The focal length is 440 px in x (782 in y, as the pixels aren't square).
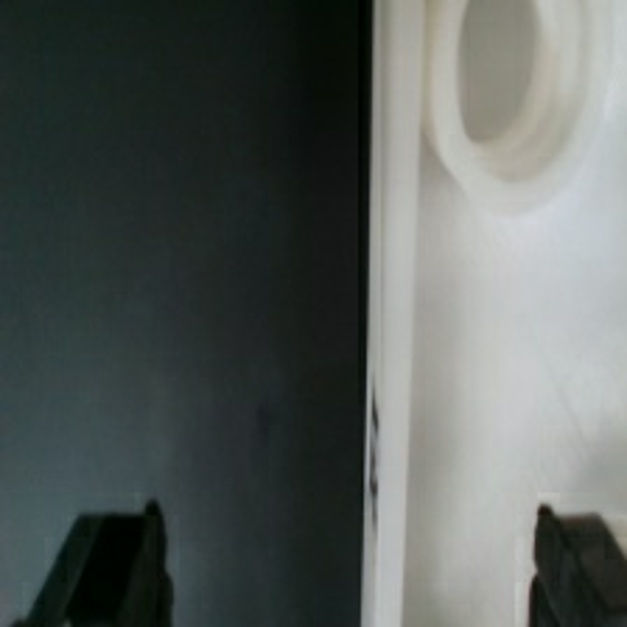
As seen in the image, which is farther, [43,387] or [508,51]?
[43,387]

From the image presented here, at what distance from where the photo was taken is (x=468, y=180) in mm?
89

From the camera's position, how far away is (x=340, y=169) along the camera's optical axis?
117mm

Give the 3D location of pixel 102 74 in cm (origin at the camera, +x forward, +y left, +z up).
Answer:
(11.4, 5.5, 3.4)

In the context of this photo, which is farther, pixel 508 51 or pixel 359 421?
pixel 359 421

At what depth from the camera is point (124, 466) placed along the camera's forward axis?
0.134 metres

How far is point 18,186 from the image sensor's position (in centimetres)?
11.9

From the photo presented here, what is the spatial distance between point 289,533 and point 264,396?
0.089ft

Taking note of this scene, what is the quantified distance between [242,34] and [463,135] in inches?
2.24

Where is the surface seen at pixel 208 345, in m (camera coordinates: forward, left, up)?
(0.127, 0.031, -0.006)

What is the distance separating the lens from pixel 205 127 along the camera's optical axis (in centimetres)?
11.5

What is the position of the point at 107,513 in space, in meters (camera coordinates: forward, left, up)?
(0.137, 0.065, -0.036)

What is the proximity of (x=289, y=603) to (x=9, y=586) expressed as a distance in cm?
9.1

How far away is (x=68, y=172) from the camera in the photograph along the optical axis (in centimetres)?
11.8

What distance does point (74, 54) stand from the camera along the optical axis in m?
0.113

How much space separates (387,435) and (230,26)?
6.8cm

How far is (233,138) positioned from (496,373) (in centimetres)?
8.1

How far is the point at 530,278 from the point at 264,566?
92 millimetres

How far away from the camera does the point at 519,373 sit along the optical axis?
124 mm

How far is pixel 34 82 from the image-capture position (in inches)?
4.49
